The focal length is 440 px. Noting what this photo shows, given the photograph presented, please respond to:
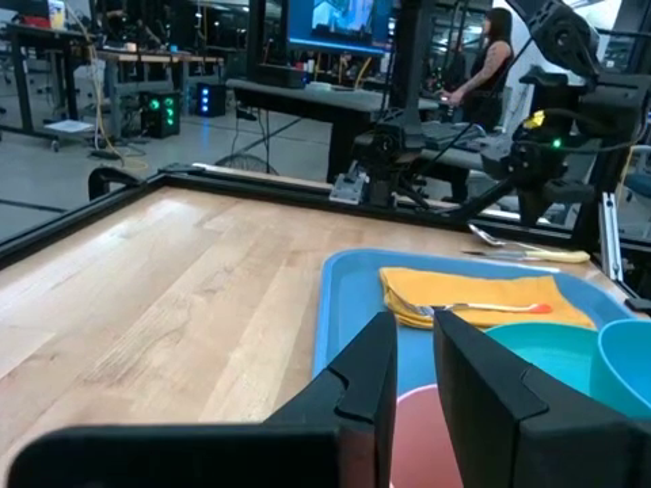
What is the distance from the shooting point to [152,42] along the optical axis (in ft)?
13.77

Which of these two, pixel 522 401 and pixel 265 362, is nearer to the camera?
pixel 522 401

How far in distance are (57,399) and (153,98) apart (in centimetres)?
461.0

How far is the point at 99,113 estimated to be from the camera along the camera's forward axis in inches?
151.93

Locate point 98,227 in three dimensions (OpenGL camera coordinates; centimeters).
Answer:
(-28.2, 2.1, -58.0)

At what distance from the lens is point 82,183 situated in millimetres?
3343

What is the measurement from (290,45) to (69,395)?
3.636ft

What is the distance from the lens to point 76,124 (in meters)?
4.08

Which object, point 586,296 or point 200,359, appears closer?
point 200,359

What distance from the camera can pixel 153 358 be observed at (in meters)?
0.36

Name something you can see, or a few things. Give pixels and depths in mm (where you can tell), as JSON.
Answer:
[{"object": "cup", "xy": [415, 427]}, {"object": "tray", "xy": [356, 296], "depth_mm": 487}]

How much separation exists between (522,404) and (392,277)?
0.45m

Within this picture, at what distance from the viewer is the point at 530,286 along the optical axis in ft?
1.73

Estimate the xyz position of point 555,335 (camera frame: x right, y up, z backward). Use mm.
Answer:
(213, -85, -385)

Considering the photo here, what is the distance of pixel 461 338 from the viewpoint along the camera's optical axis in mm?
85

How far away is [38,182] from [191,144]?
1.45 metres

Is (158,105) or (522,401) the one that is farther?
(158,105)

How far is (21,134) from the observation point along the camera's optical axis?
4.21 metres
